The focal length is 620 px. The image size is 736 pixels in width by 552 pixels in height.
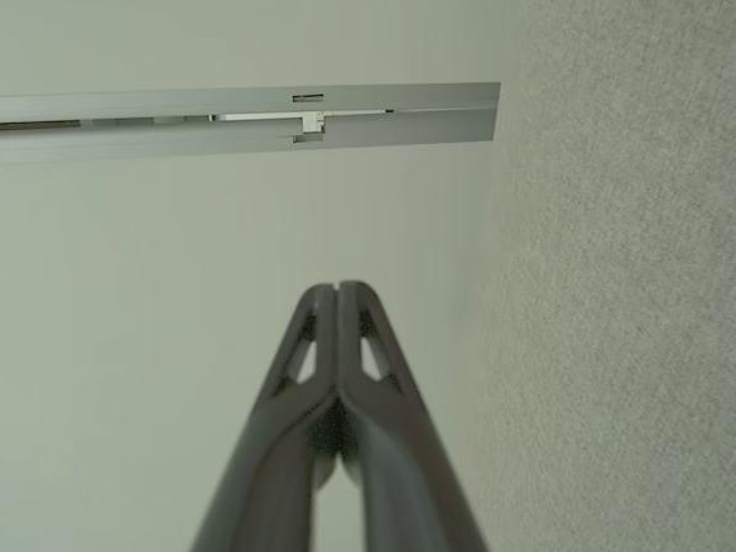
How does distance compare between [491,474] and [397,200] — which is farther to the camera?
[397,200]

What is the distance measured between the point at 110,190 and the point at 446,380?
1.869 ft

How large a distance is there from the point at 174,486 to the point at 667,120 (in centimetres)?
103.5

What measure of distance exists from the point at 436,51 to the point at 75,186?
0.46 meters

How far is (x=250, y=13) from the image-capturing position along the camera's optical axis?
646mm

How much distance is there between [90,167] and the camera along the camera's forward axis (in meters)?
0.72

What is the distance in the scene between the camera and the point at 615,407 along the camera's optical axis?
0.27 m

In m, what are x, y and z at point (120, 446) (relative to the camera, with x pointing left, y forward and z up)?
(0.401, 0.991, -0.278)

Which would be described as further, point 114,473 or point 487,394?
point 114,473

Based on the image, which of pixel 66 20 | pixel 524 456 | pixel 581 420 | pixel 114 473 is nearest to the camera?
pixel 581 420

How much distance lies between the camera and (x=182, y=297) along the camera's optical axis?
84.2cm

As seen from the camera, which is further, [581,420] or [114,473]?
[114,473]

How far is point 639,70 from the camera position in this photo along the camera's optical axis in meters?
0.23

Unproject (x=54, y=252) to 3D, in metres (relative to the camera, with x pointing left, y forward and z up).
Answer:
(0.406, 0.776, 0.030)

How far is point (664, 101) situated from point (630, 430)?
0.13 m

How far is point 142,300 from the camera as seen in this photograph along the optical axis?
836 millimetres

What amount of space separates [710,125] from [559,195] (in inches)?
4.31

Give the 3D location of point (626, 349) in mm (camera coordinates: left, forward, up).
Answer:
(-102, 255, -29)

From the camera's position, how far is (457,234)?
0.84 meters

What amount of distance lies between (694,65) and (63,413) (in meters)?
0.97

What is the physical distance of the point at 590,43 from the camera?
269 mm

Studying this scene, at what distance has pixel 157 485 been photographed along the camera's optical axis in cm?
105.6

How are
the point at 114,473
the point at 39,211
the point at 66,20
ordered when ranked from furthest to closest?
the point at 114,473
the point at 39,211
the point at 66,20
